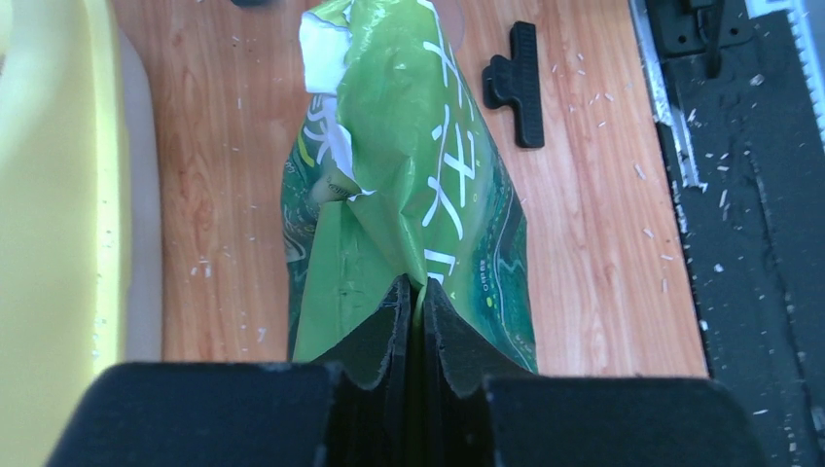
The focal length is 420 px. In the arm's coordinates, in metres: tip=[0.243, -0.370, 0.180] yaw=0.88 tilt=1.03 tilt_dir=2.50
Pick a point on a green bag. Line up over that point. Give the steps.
Green bag: at (428, 147)
Spot straight below the gripper: (431, 290)
Gap right in the image ≈ 0.005 m
Gap up in the image ≈ 0.043 m
Image right, in the arm's axes = (cos(yaw), sin(yaw)) = (cos(0.88), sin(0.88)) = (0.637, 0.771)
Image up, in the arm's axes = (-sin(yaw), cos(yaw)) = (-0.771, 0.637)
Move = gap right × image right + gap up × image up = 0.005 × (0.637, 0.771) + 0.043 × (-0.771, 0.637) = (-0.030, 0.031) m
New position = tip + move = (0.243, -0.370) + (-0.030, 0.031) = (0.213, -0.339) m
Length of the move = √((-0.030)² + 0.031²) = 0.043 m
Lined up already (within 0.02 m)? 0.043 ≥ 0.02, so no
